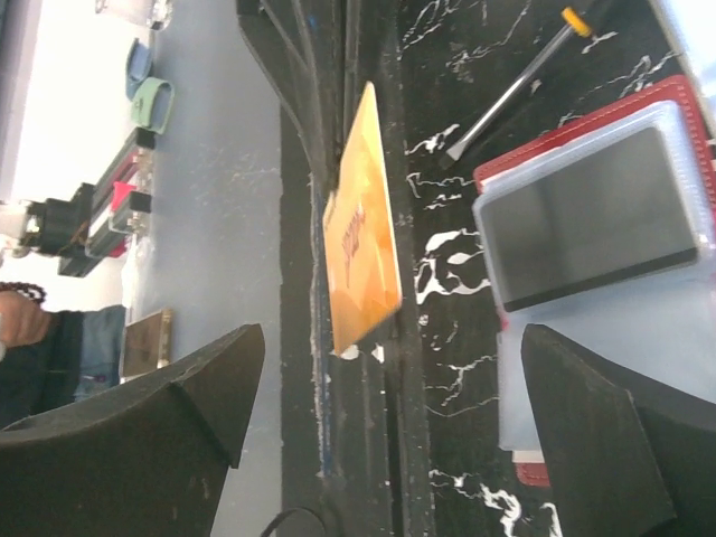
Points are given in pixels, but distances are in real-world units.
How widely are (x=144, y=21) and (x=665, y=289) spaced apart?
0.928 m

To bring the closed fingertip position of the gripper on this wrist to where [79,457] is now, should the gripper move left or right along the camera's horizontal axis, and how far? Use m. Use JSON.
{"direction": "left", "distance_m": 0.041}

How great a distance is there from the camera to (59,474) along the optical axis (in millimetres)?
61

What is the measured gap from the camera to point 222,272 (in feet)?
1.691

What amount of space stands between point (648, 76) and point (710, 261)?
9.0 centimetres

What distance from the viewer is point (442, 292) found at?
27.5 cm

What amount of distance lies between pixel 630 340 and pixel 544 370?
7.2cm

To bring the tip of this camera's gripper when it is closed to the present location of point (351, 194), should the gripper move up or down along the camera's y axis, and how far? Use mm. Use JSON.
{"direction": "up", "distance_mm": 40}

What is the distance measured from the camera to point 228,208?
1.737 ft

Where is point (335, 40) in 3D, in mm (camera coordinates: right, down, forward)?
(-6, -64, 137)

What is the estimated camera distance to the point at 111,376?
102.7cm

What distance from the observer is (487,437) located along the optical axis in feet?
0.779

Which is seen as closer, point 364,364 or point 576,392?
point 576,392

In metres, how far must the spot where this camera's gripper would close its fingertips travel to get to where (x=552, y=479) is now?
0.064

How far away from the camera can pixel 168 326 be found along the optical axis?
609 millimetres

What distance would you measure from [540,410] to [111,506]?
100mm

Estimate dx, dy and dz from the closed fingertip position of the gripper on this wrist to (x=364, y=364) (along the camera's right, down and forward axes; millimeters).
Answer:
(0, 45, 176)

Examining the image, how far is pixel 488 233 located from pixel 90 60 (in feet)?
8.472

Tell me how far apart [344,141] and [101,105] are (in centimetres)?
249.7

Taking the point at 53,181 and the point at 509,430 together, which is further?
the point at 53,181

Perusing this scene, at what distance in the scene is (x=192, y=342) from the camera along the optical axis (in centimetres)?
55.1

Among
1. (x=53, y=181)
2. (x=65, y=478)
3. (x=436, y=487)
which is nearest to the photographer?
(x=65, y=478)

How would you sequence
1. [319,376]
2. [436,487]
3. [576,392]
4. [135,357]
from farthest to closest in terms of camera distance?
[135,357], [319,376], [436,487], [576,392]

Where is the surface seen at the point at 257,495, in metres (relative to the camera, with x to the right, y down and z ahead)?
(-0.080, 0.184, 0.398)

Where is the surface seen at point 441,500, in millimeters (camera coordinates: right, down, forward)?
(45, 124, 254)

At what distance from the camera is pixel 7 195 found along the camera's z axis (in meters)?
1.994

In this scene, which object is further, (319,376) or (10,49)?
(10,49)
